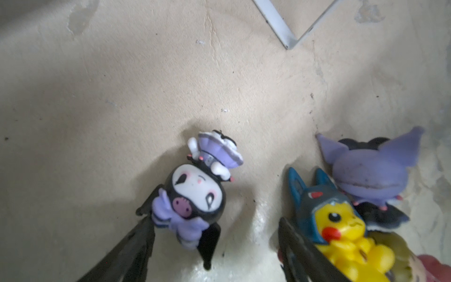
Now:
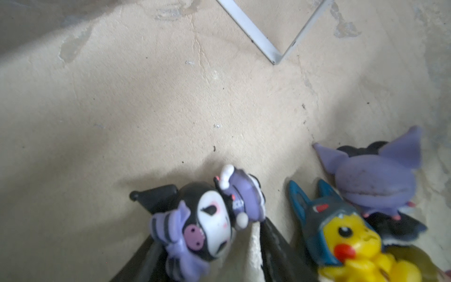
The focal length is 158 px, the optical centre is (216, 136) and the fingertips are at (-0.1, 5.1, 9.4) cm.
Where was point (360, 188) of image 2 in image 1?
[354, 180]
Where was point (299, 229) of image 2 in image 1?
[293, 211]
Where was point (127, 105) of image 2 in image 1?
[138, 83]
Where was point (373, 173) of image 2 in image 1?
[370, 167]
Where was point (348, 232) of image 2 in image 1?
[337, 218]
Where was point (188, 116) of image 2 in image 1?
[196, 99]
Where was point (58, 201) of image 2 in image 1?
[76, 171]
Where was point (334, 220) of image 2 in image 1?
[326, 206]
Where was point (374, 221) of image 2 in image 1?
[362, 210]
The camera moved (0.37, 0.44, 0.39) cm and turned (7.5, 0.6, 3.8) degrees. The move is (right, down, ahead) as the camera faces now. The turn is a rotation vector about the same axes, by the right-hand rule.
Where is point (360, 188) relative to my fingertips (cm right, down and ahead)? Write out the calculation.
In image 1: (354, 180)
Lens distortion: small
Corrected for the turn = (354, 180) rotated by (-7.5, -0.6, -3.8) degrees = (360, 193)
Parallax in y = 193 − 188 = 5 px, too small to triangulate
Estimated depth ≈ 9.6 cm
Right of the camera ≈ 8.7 cm
Down from the camera ≈ 3.0 cm
From the fingertips = (right, down, depth) − fingertips = (8.7, 3.0, 9.6) − (-0.1, 5.1, 9.4) = (8.8, -2.1, 0.2) cm
Is that point where the fingertips would close? no
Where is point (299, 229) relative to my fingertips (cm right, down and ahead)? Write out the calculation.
In image 1: (293, 211)
Lens distortion: small
Corrected for the turn = (293, 211) rotated by (-7.5, -0.6, -3.8) degrees = (302, 232)
Parallax in x = 302 − 299 = 3 px, too small to triangulate
Estimated depth ≈ 11.0 cm
Right of the camera ≈ 5.8 cm
Down from the camera ≈ 6.1 cm
From the fingertips = (right, down, depth) − fingertips = (5.8, 6.1, 11.0) − (-0.1, 5.1, 9.4) = (5.9, 1.0, 1.6) cm
Is that point where the fingertips would close? no
